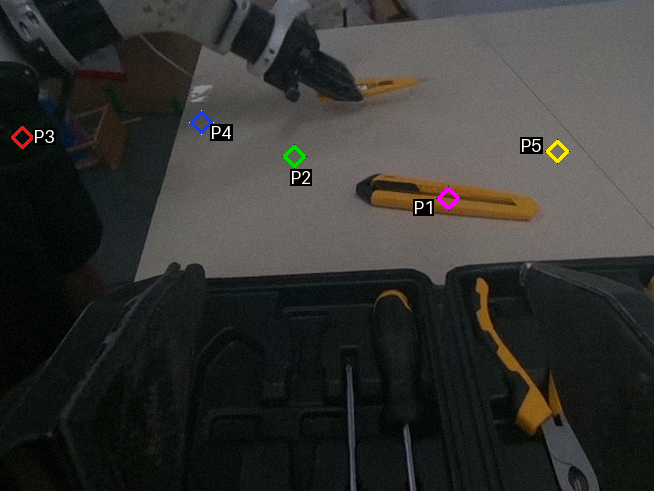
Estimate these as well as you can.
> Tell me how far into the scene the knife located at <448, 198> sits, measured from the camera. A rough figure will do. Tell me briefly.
Its depth is about 372 mm.
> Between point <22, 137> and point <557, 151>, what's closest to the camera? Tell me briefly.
Point <22, 137> is closer.
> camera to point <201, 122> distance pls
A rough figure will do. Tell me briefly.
About 502 mm from the camera.
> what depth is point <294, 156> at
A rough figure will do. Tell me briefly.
442 mm, roughly.
